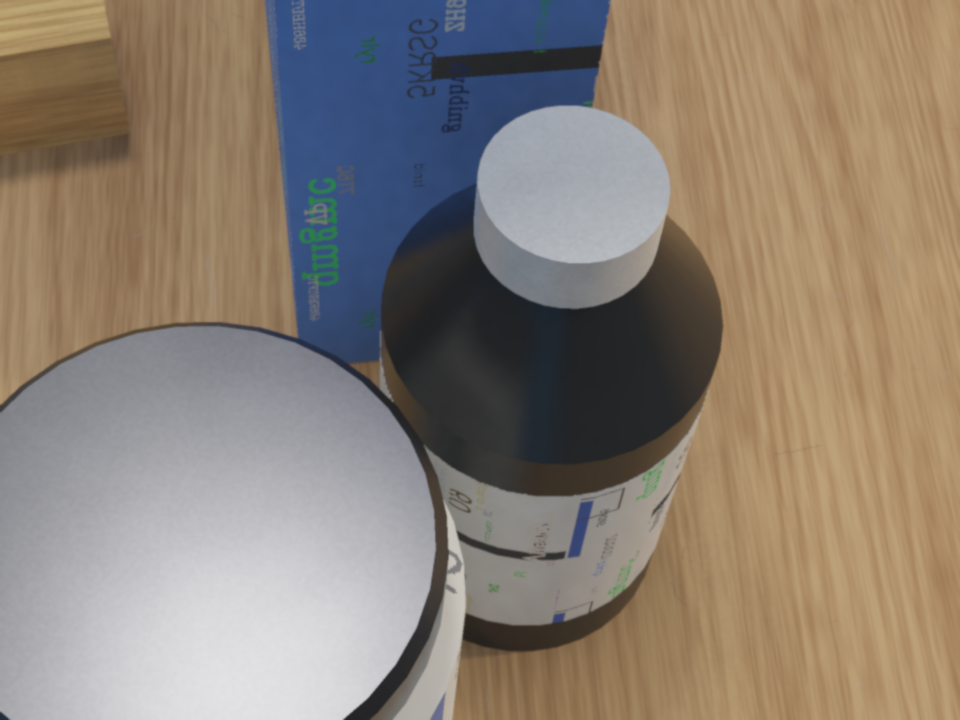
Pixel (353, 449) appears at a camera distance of 25.9cm.
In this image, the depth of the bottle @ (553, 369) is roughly 28.5cm.
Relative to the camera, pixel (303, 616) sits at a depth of 24.6cm.
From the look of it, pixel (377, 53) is 30.7cm from the camera.
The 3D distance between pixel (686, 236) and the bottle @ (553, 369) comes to 4.5cm.
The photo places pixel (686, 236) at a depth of 31.4cm.
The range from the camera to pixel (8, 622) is 24.3cm.
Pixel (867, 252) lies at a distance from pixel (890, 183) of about 2.2cm.
